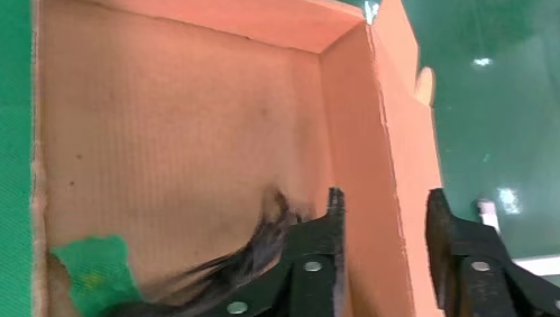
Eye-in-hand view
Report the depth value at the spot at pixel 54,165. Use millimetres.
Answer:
Estimated at 242 mm.
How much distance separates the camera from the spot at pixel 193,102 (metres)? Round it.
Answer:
It's about 0.29 m away.
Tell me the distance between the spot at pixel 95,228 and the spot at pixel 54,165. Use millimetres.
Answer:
Estimated: 34 mm.
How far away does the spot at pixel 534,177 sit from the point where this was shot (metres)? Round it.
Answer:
It's about 1.85 m away.
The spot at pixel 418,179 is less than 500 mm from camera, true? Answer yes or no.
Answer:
Yes.
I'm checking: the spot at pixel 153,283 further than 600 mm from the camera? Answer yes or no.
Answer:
No.
